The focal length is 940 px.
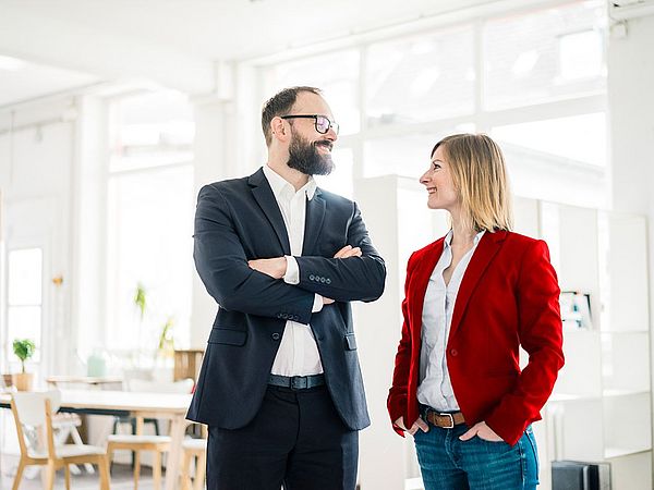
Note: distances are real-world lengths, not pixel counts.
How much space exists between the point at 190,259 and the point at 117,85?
67.2 inches

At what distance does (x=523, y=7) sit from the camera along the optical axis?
20.3ft

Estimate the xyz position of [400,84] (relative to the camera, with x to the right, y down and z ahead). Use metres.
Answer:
(0.54, -1.19, 6.93)

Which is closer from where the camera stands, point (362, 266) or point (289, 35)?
point (362, 266)

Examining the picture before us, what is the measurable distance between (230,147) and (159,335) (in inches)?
73.0

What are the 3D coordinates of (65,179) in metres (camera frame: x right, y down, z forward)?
(-2.46, -0.62, 8.84)

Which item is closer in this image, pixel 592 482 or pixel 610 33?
pixel 592 482

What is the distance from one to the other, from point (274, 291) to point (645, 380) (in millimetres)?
3576

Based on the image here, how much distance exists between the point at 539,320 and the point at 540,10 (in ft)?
14.2

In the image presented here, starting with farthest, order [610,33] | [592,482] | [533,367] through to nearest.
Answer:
[610,33] → [592,482] → [533,367]

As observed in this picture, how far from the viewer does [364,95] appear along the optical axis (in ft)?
23.2

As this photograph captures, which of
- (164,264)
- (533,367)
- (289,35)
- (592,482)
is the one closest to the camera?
(533,367)

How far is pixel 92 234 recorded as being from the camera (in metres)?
8.68

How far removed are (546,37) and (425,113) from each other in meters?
1.03

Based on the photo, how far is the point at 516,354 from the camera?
2.35m

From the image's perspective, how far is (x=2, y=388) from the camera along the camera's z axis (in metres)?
6.88

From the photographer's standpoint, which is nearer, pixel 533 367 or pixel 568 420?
pixel 533 367

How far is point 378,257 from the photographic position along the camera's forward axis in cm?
269

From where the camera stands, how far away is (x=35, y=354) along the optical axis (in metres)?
8.88

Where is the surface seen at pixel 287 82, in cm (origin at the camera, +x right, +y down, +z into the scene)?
(-33, -133, 768)

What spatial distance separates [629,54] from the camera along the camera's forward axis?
5.59 metres

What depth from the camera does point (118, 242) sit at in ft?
28.8

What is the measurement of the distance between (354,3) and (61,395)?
316 centimetres
